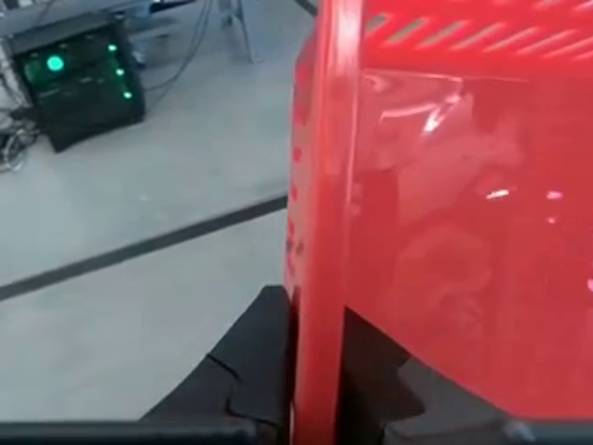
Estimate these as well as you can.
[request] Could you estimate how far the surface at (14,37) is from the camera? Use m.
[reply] approximately 2.360 meters
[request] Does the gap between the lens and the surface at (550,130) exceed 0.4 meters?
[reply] no
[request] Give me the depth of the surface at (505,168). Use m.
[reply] approximately 0.196 meters
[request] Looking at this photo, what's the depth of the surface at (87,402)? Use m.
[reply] approximately 1.490 meters
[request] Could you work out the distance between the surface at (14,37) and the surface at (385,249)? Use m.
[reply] approximately 2.665 meters
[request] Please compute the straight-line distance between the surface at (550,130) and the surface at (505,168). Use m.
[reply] approximately 0.021 meters
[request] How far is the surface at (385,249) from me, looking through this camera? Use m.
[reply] approximately 0.185 meters
